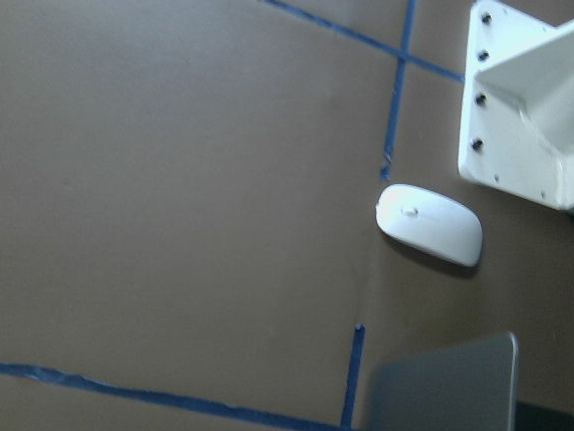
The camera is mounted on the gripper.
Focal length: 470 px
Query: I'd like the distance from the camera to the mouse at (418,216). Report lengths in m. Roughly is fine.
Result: 0.43 m
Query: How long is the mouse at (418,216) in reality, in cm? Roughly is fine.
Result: 11 cm
